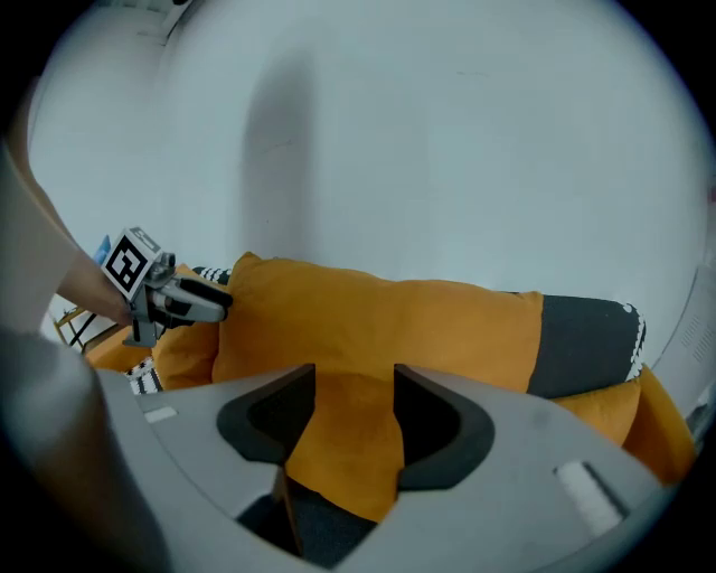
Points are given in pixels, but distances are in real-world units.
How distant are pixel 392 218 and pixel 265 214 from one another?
0.299 metres

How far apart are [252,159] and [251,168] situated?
0.88 inches

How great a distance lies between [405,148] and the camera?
0.221m

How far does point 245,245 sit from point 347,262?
32.1cm

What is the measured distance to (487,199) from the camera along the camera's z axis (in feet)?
0.685

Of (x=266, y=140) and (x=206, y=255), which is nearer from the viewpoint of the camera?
(x=266, y=140)

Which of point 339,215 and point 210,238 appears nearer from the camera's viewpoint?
point 339,215

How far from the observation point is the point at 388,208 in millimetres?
269

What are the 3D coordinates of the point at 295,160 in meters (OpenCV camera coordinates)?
(-0.126, -0.251, 0.286)

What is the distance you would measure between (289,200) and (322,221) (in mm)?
95

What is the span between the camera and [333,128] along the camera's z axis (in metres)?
0.239

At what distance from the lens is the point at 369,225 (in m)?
0.291

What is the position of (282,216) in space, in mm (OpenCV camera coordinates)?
(-170, -153, 347)

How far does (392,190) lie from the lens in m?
0.255

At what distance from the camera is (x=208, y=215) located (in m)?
0.446

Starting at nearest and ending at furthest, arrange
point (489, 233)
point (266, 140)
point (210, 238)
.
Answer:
point (489, 233) < point (266, 140) < point (210, 238)

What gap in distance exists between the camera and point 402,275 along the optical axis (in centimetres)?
30.4

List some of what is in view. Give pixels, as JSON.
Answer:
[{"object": "cushion", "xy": [382, 326]}]
